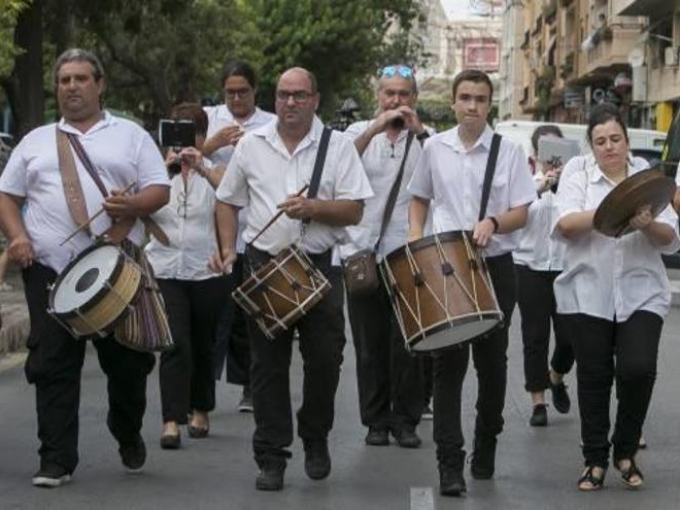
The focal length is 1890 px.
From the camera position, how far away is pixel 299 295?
8.68 meters

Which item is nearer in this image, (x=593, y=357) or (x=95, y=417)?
(x=593, y=357)

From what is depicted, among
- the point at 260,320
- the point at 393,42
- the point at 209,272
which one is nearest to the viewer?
the point at 260,320

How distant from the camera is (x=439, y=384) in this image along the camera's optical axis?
29.0 ft

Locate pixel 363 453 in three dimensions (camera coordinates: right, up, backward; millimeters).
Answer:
(125, -1068, -10148)

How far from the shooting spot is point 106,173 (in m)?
8.95

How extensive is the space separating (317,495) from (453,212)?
1.50 m

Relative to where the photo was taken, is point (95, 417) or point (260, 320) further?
point (95, 417)

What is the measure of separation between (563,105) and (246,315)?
64516 mm

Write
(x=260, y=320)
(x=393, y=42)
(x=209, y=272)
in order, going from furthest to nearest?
(x=393, y=42) → (x=209, y=272) → (x=260, y=320)

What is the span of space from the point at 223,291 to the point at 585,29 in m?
55.4

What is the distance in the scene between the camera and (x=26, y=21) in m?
26.8

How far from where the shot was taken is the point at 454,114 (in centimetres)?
947

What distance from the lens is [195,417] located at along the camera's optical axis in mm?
10784

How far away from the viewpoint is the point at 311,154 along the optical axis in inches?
357

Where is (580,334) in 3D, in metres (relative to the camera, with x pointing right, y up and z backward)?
(1.13, -0.37, -8.89)

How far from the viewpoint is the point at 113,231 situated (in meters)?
8.91

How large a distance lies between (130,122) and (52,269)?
84 cm

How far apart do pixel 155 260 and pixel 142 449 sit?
1368mm

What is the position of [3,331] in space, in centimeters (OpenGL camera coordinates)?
(-279, -63, -1574)

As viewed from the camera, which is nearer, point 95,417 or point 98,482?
point 98,482

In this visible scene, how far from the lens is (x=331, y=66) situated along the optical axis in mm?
58048

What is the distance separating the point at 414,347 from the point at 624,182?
47.3 inches
